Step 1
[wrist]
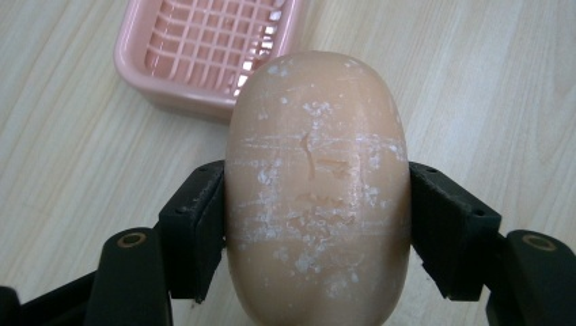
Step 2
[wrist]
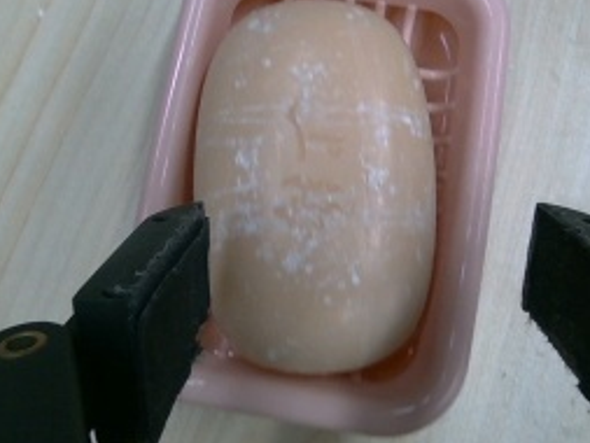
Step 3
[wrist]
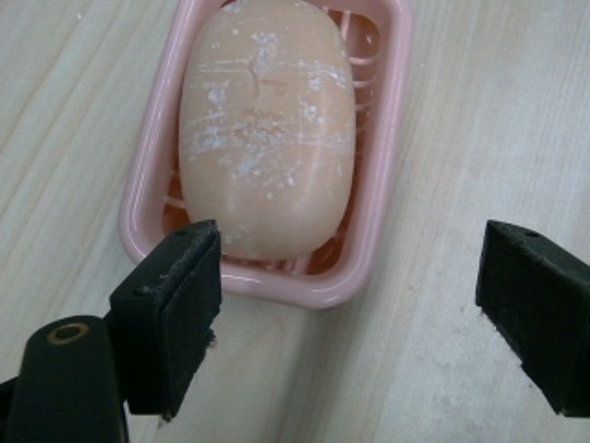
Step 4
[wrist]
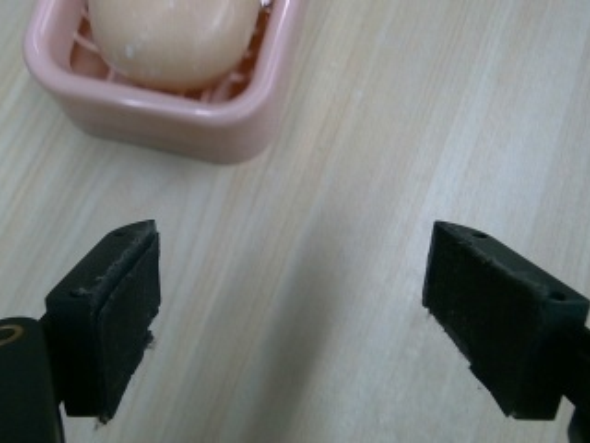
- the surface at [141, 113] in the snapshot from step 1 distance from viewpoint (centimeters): 17.4
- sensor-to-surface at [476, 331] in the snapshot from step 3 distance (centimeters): 15.2
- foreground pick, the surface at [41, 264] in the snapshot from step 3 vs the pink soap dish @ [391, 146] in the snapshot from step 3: pink soap dish @ [391, 146] in the snapshot from step 3
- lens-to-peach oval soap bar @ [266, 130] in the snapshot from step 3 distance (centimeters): 12.2
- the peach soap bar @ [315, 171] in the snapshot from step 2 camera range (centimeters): 11.2
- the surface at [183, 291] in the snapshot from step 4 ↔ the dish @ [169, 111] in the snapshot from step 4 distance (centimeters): 6.3
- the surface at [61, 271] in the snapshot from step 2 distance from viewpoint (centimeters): 16.2
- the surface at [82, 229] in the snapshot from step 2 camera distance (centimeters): 16.3
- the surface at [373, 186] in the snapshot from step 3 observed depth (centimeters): 13.2
